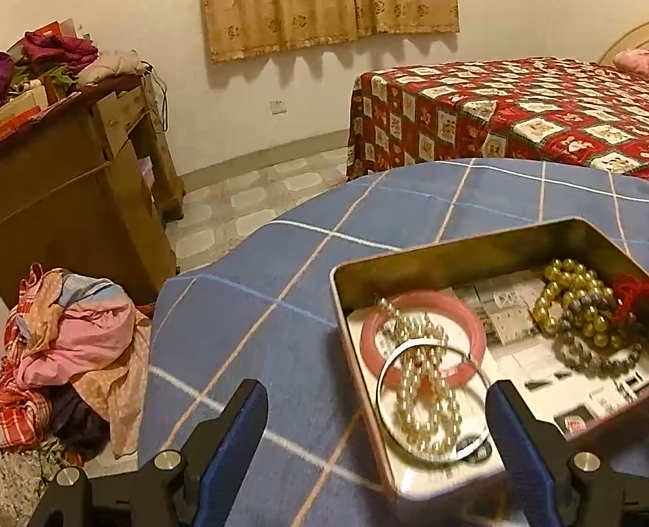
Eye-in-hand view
The camera sees the spot at 423,437 at a depth of 17.0 cm.
Seen from the camera, the spot at 574,131 lies at a depth of 52.1 cm.
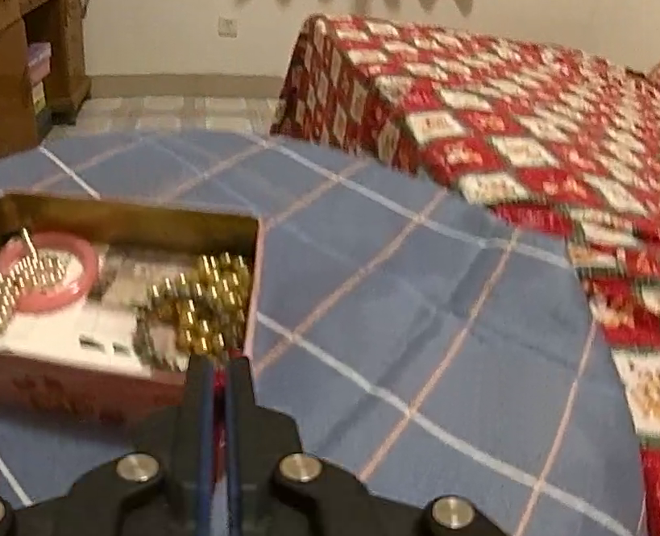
The camera sees the spot at 425,487 at a depth of 23.9 cm.
Seen from the camera, the spot at 558,272 lies at a depth of 36.5 cm.
